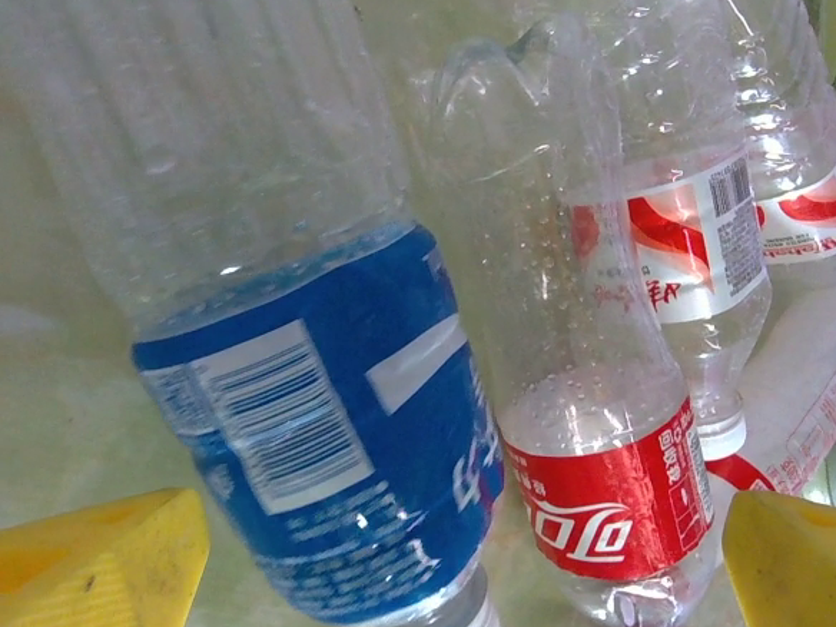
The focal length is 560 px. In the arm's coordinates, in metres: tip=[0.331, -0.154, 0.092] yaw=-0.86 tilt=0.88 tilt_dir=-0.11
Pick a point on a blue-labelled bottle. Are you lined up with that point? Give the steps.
Blue-labelled bottle: at (308, 408)
Where the gripper would land if lowered straight down: (407, 464)
Gap right in the picture: about -0.019 m
Gap up in the picture: about 0.011 m
Picture right, in the arm's axes = (cos(yaw), sin(yaw)) = (cos(-0.86), sin(-0.86)) = (0.652, -0.758)
Picture up, in the arm's axes = (-sin(yaw), cos(yaw)) = (0.758, 0.652)
Move = gap right * picture right + gap up * picture up = -0.019 * (0.652, -0.758) + 0.011 * (0.758, 0.652) = (-0.004, 0.022) m
Target = tip + move = (0.331, -0.154) + (-0.004, 0.022) = (0.327, -0.132) m
Length of the move = sqrt((-0.004)^2 + 0.022^2) = 0.022 m
Lined up (within 0.02 m)? 0.022 >= 0.02, so no
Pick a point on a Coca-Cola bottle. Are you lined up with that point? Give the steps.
Coca-Cola bottle: at (601, 494)
Where the gripper would land if lowered straight down: (407, 464)
Gap right in the picture: about 0.075 m
Gap up in the picture: about -0.021 m
Picture right, in the arm's axes = (cos(yaw), sin(yaw)) = (cos(-0.86), sin(-0.86)) = (0.652, -0.758)
Picture up, in the arm's axes = (-sin(yaw), cos(yaw)) = (0.758, 0.652)
Move = gap right * picture right + gap up * picture up = 0.075 * (0.652, -0.758) + (-0.021) * (0.758, 0.652) = (0.033, -0.071) m
Target = tip + move = (0.331, -0.154) + (0.033, -0.071) = (0.364, -0.225) m
Length of the move = sqrt(0.033^2 + (-0.071)^2) = 0.078 m
Lined up (within 0.02 m)? 0.078 >= 0.02, so no
